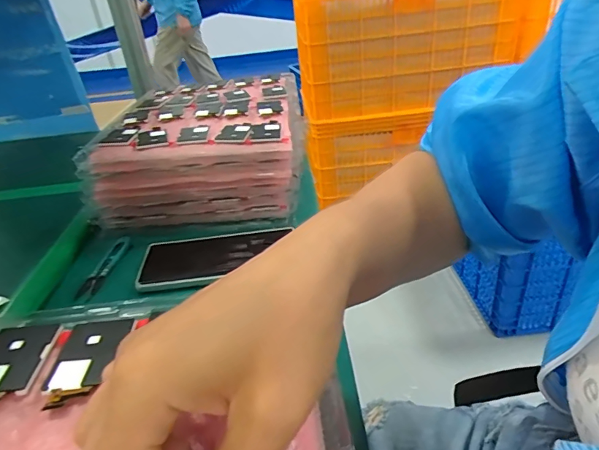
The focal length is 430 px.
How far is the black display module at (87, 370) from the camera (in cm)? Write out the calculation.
Opposite edges: (132, 319), (43, 410)
True size ~ 6.8 cm
Apparent size = sqrt((132 - 43)**2 + (410 - 319)**2) = 127 px
Distance from the camera = focal length * true size / apparent size = 430 * 6.8 / 127 = 23.0 cm
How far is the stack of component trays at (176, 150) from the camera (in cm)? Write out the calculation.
Opposite edges: (75, 164), (305, 138)
True size ~ 33.4 cm
Apparent size = sqrt((305 - 75)**2 + (164 - 138)**2) = 231 px
Distance from the camera = focal length * true size / apparent size = 430 * 33.4 / 231 = 62.2 cm
